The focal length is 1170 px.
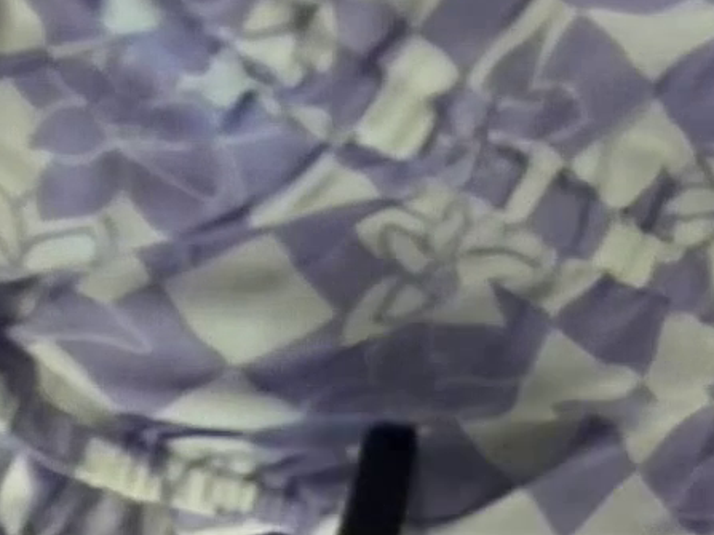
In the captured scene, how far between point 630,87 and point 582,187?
1.4 centimetres

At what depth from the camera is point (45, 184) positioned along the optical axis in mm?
154

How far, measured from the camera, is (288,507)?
169 millimetres

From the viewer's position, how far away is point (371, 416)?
0.166m

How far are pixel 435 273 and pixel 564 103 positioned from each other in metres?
0.028

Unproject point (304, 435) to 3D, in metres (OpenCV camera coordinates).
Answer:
(-0.007, 0.024, 0.167)

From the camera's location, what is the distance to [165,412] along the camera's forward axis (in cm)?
16.4

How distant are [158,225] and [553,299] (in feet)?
0.172

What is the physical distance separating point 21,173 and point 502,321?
0.064 metres

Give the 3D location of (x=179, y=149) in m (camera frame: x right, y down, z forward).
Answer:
(-0.021, -0.014, 0.152)

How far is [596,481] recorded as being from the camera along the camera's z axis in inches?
6.47

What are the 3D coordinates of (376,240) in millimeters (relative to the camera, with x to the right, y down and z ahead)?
(3, -3, 156)

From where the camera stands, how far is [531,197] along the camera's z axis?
152 millimetres

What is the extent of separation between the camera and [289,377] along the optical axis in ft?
0.534

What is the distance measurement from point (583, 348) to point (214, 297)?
50mm

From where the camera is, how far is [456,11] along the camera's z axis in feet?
0.477

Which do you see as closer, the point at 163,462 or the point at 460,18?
the point at 460,18

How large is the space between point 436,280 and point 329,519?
0.127 ft

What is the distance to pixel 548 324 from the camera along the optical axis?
0.526 feet

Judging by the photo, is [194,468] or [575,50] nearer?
[575,50]

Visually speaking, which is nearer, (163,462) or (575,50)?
(575,50)
